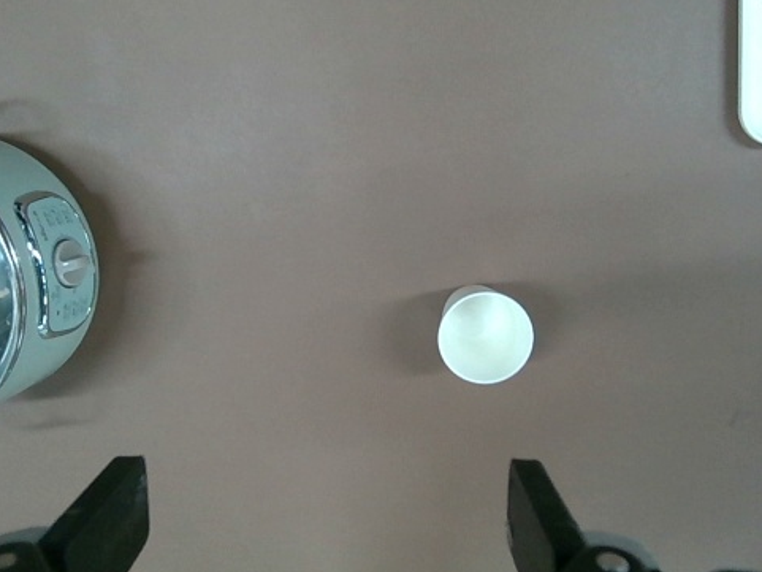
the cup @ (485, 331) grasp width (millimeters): 75
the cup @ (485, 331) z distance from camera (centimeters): 49.8
